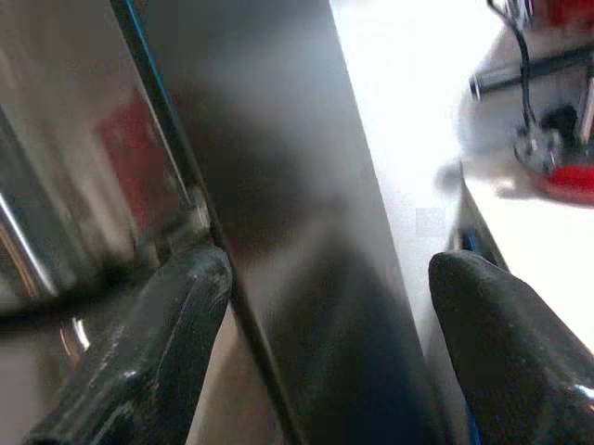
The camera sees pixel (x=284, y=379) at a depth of 19 cm.
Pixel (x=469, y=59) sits 57 cm from the camera.
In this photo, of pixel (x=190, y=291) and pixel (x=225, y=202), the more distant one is pixel (x=225, y=202).
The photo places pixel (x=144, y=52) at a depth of 14 cm.
